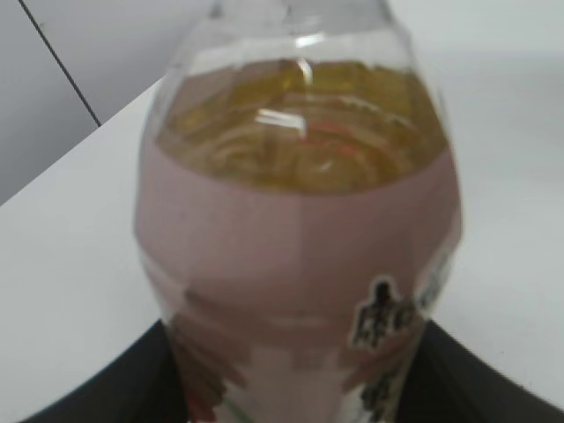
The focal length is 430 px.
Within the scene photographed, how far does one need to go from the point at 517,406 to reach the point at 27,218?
391 mm

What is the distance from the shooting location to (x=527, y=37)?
1.331 ft

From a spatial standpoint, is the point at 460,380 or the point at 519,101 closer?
the point at 460,380

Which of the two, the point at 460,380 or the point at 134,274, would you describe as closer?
the point at 460,380

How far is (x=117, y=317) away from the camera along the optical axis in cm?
27.5

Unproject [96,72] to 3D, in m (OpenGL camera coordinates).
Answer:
(-0.243, 0.163, -0.572)

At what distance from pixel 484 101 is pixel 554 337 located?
0.204 m

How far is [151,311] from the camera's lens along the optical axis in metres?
0.274

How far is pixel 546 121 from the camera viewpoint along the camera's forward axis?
0.323m

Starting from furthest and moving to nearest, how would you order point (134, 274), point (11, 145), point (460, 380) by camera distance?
point (11, 145)
point (134, 274)
point (460, 380)

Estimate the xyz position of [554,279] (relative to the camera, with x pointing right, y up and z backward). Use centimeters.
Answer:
(14.7, -4.5, -23.6)

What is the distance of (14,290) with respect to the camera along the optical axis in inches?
12.30

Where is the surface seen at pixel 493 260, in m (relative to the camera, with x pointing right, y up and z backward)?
(0.123, -0.037, -0.253)

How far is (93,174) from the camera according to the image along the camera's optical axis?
0.395 m

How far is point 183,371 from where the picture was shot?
0.096 m

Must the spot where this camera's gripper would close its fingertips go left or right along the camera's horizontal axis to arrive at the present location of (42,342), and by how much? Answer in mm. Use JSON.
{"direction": "left", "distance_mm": 153}

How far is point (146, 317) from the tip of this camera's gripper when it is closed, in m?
0.179

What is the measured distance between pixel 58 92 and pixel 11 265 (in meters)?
0.284

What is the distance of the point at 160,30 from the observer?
61.4cm

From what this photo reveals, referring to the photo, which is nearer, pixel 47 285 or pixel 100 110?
pixel 47 285

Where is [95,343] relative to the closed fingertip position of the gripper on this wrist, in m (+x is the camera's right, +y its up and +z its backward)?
(-0.116, -0.053, -0.146)

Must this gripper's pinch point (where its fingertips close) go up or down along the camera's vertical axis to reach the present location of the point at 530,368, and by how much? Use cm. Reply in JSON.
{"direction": "down", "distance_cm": 4.6}

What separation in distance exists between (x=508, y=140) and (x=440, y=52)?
140 millimetres

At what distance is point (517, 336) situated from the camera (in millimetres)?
220

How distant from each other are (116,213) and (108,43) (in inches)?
12.65

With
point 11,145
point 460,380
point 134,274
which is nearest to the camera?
point 460,380

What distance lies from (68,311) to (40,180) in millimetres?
171
